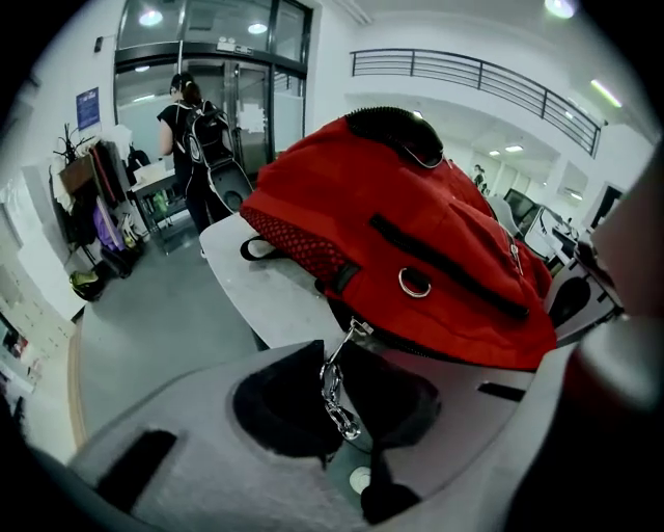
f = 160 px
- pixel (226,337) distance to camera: 848 millimeters
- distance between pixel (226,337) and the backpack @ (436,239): 1158 millimeters
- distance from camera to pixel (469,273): 105 millimeters
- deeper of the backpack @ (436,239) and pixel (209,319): Pixel (209,319)
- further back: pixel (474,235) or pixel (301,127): Pixel (301,127)
